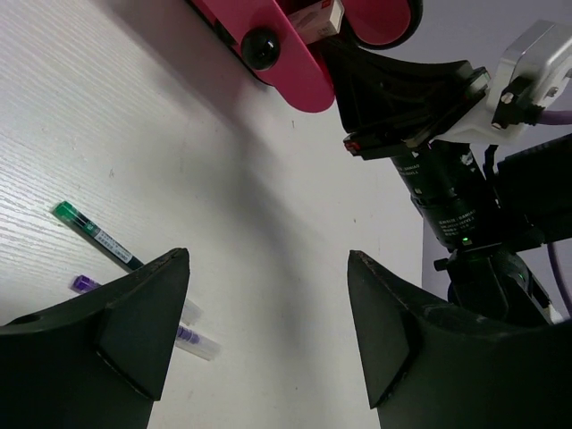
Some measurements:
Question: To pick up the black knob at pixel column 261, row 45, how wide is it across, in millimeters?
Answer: 29

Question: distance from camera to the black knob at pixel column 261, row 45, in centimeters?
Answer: 25.4

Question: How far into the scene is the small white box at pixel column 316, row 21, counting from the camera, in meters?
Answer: 0.286

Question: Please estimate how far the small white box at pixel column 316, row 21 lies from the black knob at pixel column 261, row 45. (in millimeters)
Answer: 65

